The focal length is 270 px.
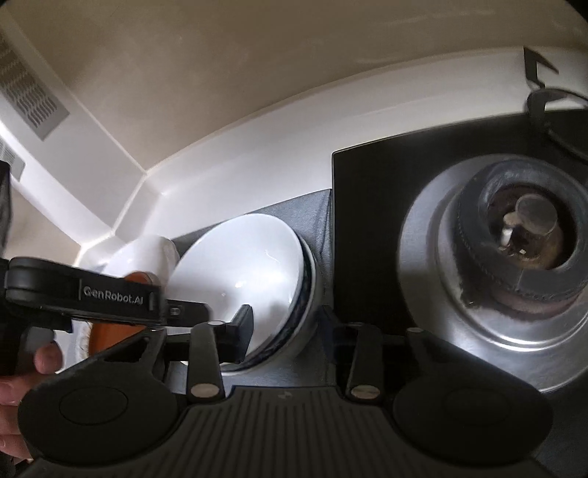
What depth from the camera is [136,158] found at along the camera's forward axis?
440mm

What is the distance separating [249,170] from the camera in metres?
0.38

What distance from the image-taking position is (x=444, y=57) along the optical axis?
9.70 inches

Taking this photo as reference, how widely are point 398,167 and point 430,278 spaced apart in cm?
12.6

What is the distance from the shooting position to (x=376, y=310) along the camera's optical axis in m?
0.18

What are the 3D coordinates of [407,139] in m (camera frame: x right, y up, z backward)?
(0.127, 0.115, -0.261)

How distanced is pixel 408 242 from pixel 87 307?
206mm

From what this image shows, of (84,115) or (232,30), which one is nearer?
(232,30)

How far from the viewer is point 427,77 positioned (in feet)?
0.88

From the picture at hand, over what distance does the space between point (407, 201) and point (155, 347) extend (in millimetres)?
214

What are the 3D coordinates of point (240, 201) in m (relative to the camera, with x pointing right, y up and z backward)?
(-0.063, 0.056, -0.340)

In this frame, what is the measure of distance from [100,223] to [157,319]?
1.204 ft

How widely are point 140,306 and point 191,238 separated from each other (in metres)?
0.21

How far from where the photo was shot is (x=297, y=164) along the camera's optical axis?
1.076ft

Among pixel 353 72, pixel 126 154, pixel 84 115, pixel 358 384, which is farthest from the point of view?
pixel 126 154

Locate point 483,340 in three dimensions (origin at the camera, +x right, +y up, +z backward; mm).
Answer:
(113, -56, -125)

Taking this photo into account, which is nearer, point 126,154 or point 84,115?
point 84,115

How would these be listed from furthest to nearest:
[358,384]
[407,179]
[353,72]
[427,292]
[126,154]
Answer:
[126,154]
[353,72]
[407,179]
[427,292]
[358,384]

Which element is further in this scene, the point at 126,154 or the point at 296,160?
the point at 126,154

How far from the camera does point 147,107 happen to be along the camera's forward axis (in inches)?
13.94

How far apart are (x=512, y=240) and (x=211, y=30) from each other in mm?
379

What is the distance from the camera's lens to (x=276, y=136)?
1.244ft

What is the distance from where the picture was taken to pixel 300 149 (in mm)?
344
